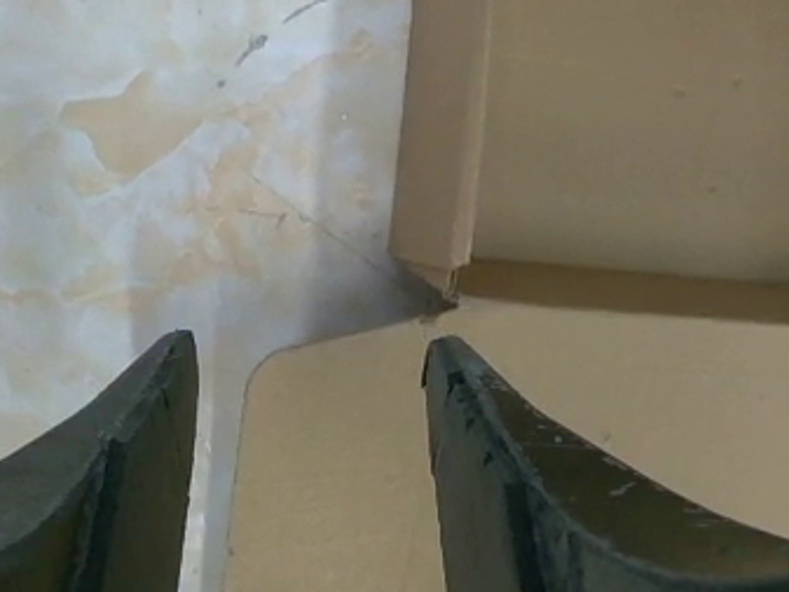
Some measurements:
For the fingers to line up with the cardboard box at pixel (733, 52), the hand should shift 6 in right.
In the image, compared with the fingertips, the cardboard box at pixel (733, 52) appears higher.
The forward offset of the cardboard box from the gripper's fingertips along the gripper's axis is 7 in.
